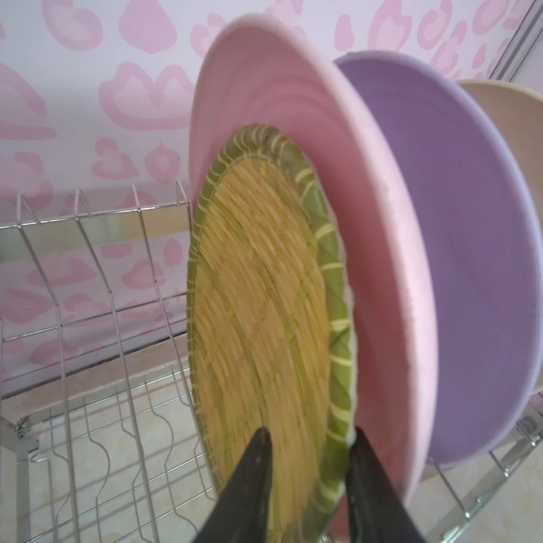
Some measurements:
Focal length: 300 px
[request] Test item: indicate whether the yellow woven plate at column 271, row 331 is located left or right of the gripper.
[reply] Left
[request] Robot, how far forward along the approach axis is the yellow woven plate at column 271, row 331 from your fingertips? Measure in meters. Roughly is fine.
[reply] 0.05 m
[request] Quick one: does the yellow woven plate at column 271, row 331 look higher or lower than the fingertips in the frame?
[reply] Higher
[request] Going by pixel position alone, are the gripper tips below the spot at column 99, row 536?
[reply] No
